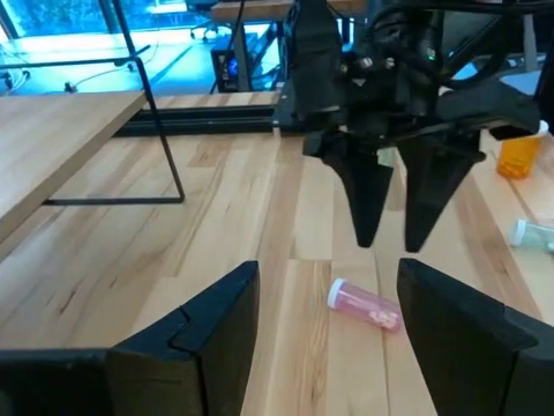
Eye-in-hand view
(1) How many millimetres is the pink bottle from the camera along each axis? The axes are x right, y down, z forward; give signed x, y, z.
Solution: 51, 77, 321
